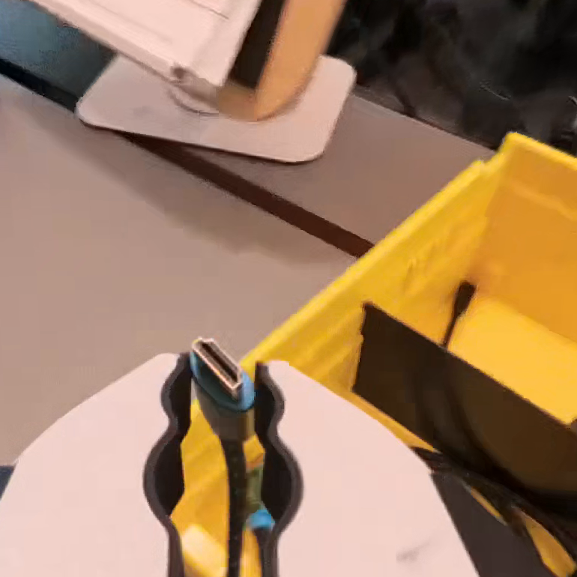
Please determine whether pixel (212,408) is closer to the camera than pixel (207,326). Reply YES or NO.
YES
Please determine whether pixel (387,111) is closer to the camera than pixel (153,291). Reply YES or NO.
NO
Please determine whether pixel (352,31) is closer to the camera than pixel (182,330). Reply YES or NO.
NO
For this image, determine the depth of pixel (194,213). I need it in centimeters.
roughly 48.2 centimeters
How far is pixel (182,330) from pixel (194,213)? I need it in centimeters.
roughly 11.8 centimeters
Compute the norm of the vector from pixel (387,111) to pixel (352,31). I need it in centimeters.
roughly 171.8 centimeters
